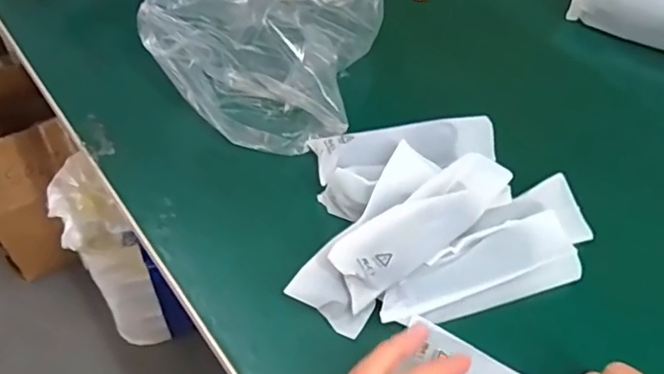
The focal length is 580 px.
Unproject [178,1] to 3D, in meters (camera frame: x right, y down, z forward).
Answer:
(-0.141, -0.170, 0.526)

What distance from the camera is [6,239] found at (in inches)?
44.46

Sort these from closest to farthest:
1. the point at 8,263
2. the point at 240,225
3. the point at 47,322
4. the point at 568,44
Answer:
the point at 240,225, the point at 568,44, the point at 8,263, the point at 47,322

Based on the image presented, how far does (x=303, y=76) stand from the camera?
0.52 m

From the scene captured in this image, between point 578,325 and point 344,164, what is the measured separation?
38.6 cm

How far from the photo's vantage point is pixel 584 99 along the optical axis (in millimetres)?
702

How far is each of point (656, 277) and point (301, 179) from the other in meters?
0.41

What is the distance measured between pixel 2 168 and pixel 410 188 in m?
0.86

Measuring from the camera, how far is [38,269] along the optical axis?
1231 millimetres

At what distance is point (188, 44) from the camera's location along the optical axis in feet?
1.71

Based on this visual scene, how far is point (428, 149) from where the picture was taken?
49.5cm

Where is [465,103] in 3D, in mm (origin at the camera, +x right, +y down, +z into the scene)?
(168, -106, 734)

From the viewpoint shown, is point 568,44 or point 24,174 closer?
point 568,44

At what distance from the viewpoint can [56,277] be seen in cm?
127.3

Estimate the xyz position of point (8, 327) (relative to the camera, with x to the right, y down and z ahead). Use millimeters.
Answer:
(-695, 301, 1238)

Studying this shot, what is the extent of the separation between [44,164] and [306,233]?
76.5 cm

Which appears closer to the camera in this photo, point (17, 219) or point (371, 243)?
point (371, 243)

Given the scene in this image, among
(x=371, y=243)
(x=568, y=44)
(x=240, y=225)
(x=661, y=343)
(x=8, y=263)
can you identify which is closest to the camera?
(x=371, y=243)

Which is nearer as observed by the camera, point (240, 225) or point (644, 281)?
point (240, 225)

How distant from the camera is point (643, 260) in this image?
0.66m

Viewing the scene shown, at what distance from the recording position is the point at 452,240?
43.2 cm

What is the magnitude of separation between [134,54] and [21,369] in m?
1.01

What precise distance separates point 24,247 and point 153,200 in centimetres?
81.9
